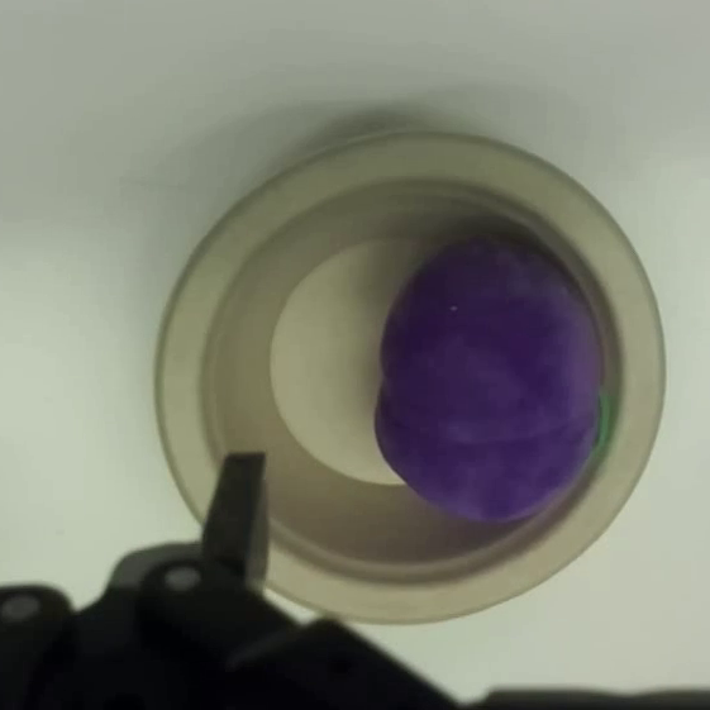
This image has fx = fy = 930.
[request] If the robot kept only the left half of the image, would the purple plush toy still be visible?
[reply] no
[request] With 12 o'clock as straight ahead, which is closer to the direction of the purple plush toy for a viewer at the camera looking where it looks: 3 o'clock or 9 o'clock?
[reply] 3 o'clock
